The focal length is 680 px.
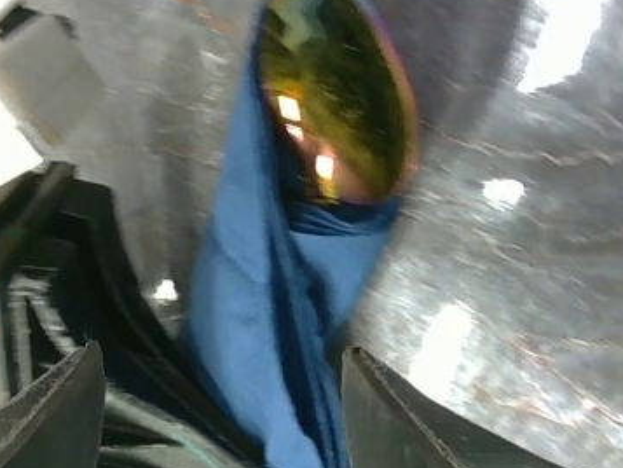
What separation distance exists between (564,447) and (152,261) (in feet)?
0.512

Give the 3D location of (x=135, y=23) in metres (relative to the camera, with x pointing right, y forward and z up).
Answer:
(-0.054, 0.206, 0.064)

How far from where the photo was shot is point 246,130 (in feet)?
0.571

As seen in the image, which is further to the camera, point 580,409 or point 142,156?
point 142,156

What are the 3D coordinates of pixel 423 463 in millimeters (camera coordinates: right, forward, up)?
(14, 88, -29)

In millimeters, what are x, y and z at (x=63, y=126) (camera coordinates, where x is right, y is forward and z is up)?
(-58, 154, 25)

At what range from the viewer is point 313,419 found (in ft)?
0.691

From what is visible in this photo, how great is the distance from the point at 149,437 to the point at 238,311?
5.8 centimetres

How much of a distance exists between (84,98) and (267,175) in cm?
4.9

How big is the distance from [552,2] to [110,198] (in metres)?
0.141

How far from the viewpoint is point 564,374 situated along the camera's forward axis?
0.156 metres

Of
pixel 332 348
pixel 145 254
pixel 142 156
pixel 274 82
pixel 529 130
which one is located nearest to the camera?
pixel 529 130

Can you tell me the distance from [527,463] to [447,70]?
0.085 m

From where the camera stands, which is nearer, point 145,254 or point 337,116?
point 337,116

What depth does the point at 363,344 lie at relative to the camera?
19.6cm

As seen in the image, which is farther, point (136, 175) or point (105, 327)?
point (136, 175)

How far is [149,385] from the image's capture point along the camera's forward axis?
8.65 inches

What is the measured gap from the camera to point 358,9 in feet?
0.452

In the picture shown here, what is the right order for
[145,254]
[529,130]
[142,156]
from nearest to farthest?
[529,130] < [142,156] < [145,254]

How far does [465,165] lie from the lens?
0.152m

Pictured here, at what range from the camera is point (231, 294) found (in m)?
0.207

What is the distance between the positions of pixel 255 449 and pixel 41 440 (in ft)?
0.523

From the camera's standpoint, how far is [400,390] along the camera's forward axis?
0.114m
